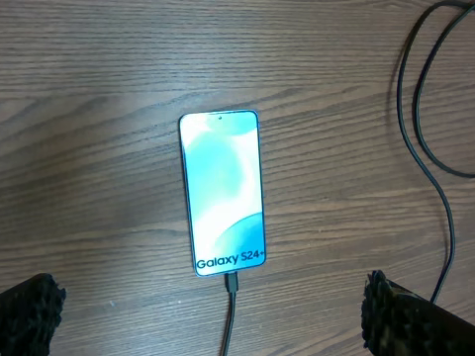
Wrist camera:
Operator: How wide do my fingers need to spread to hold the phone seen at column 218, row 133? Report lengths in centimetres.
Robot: 7.3 cm
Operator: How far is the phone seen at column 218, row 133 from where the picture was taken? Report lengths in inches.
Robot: 11.8 in
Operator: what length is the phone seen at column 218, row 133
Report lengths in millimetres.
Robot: 158 mm
